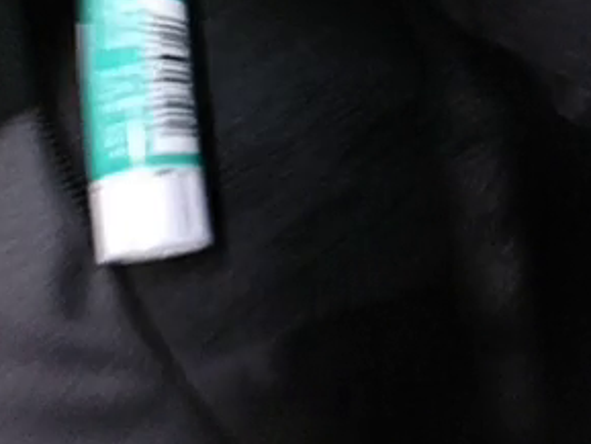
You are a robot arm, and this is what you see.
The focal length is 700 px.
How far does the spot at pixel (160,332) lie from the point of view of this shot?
12.7cm
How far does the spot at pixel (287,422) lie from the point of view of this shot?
13.7cm
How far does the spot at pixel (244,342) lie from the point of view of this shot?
13.4cm
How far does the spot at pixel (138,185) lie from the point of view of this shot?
11.6cm
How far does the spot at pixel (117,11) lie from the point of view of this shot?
11.6cm
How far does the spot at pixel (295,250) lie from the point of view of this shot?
14.0cm
